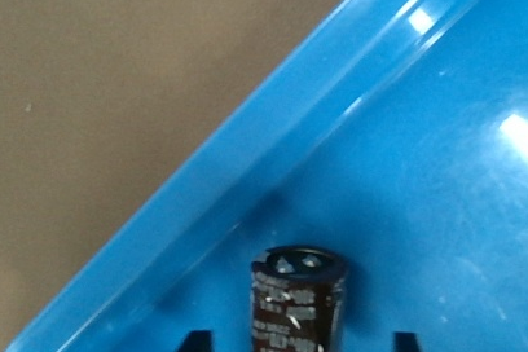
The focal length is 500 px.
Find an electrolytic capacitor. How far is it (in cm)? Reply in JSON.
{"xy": [298, 295], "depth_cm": 14.2}
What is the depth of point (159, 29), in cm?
15.4
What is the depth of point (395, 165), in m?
0.16
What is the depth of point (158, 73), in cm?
15.8
